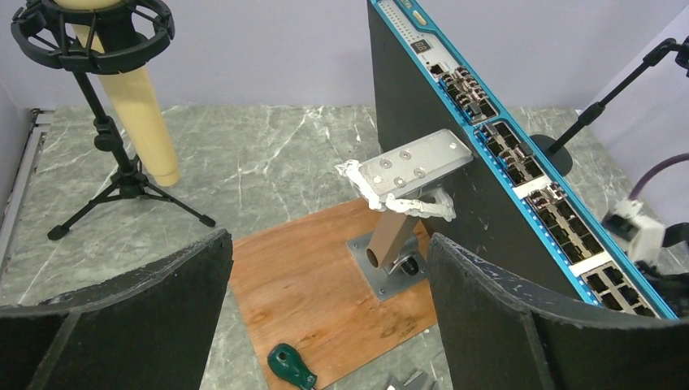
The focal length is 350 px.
Q1. In the frame, are the jaws right or left of the wooden board at (309, 306)?
A: left
B: right
A1. B

Q2. The wooden board at (309, 306): which way does the beige mic have to move to get there, right or left?
A: left
B: right
A2. B

Q3. Moving the wooden board at (309, 306) so it sits at the beige mic: farther from the camera, or closer to the camera?
A: farther
B: closer
A3. B

